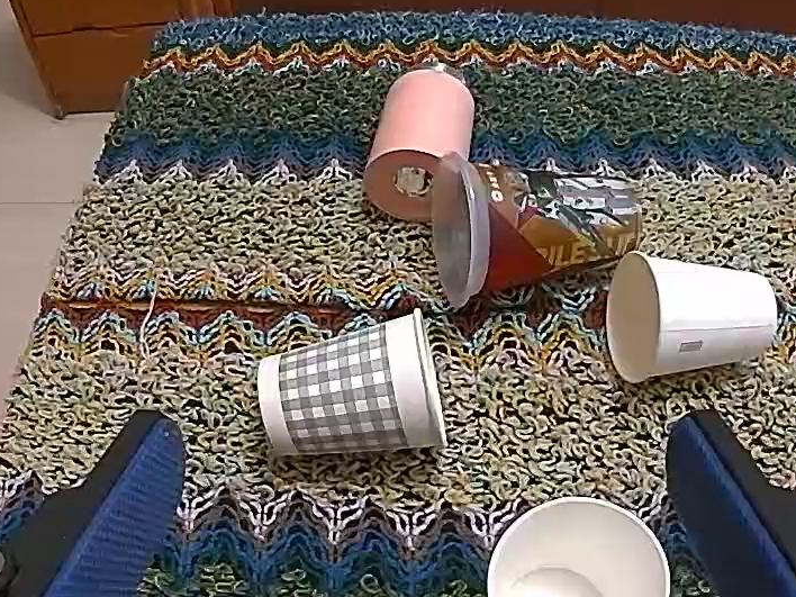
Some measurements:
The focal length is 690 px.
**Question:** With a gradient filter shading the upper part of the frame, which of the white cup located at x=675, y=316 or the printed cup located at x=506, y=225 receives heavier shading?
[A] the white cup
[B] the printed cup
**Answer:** B

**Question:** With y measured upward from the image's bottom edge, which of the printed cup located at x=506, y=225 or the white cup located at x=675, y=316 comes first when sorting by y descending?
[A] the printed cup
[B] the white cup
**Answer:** A

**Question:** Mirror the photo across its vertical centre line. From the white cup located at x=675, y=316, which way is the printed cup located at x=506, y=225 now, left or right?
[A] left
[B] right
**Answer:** B

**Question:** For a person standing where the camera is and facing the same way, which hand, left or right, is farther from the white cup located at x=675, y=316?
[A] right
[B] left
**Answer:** B

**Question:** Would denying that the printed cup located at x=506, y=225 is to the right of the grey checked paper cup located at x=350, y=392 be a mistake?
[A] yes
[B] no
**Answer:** A

